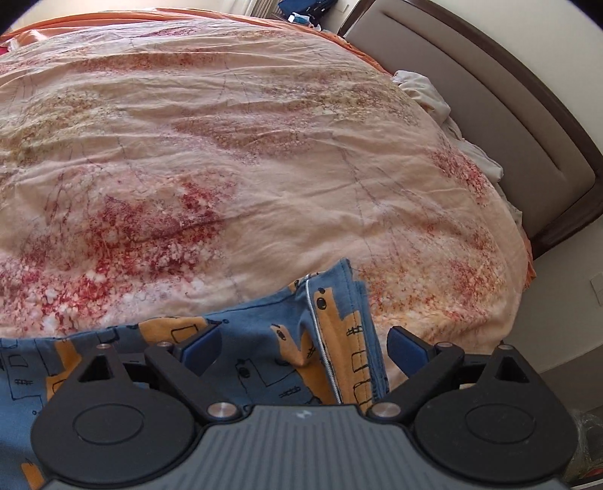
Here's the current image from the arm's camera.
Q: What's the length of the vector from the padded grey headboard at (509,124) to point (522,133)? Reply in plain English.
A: Looks like 7.1 cm.
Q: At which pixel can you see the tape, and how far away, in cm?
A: I don't see the tape anywhere in the frame.
